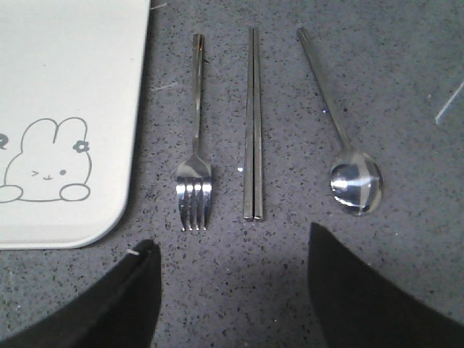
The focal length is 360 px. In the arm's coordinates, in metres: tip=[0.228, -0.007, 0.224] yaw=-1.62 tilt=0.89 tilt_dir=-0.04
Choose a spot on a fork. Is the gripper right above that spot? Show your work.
Fork: pixel (195, 144)
Where the gripper would land: (242, 315)
Gap right in the picture ~ -0.032 m
Gap up in the picture ~ 0.117 m
Picture right, in the arm's axes = (cos(yaw), sin(yaw)) = (cos(-1.62), sin(-1.62)) = (-0.049, -0.999)
Picture up, in the arm's axes = (-sin(yaw), cos(yaw)) = (0.999, -0.049)
Move = gap right * picture right + gap up * picture up = -0.032 * (-0.049, -0.999) + 0.117 * (0.999, -0.049) = (0.118, 0.026) m
New position = tip + move = (0.228, -0.007) + (0.118, 0.026) = (0.346, 0.019) m
Length of the move = sqrt(0.118**2 + 0.026**2) = 0.121 m
Lined up (within 0.02 m)? 0.121 >= 0.02, so no
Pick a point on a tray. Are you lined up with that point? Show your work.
Tray: pixel (66, 108)
Where the gripper would land: (242, 315)
Gap right in the picture ~ -0.135 m
Gap up in the picture ~ 0.154 m
Picture right, in the arm's axes = (cos(yaw), sin(yaw)) = (cos(-1.62), sin(-1.62)) = (-0.049, -0.999)
Picture up, in the arm's axes = (-sin(yaw), cos(yaw)) = (0.999, -0.049)
Move = gap right * picture right + gap up * picture up = -0.135 * (-0.049, -0.999) + 0.154 * (0.999, -0.049) = (0.160, 0.127) m
New position = tip + move = (0.228, -0.007) + (0.160, 0.127) = (0.388, 0.120) m
Length of the move = sqrt(0.160**2 + 0.127**2) = 0.204 m
Lined up (within 0.02 m)? 0.204 >= 0.02, so no
